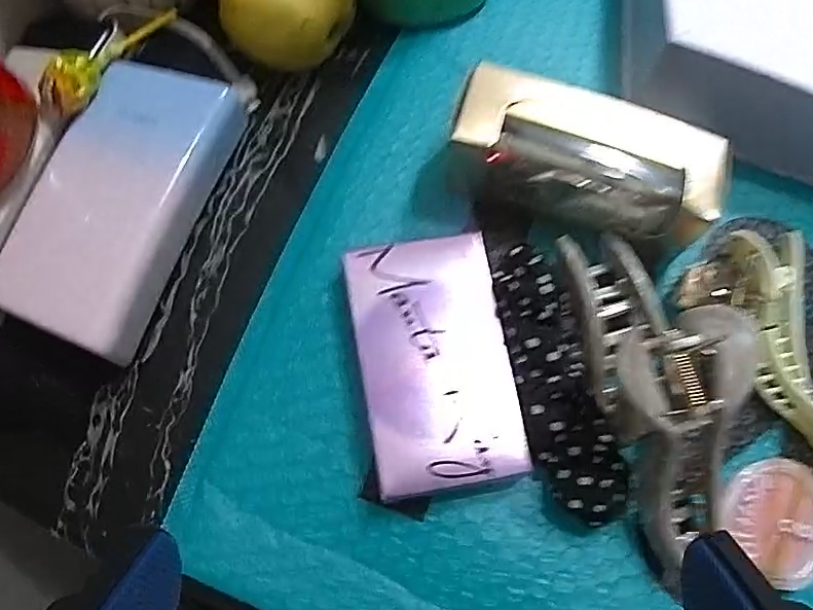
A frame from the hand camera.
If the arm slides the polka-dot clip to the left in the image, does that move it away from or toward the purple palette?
toward
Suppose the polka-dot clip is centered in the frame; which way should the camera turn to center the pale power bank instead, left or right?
left
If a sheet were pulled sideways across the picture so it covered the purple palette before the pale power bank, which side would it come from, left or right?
right
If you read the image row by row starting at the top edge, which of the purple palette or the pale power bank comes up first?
the pale power bank
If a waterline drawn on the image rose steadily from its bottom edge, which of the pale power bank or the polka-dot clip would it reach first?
the polka-dot clip
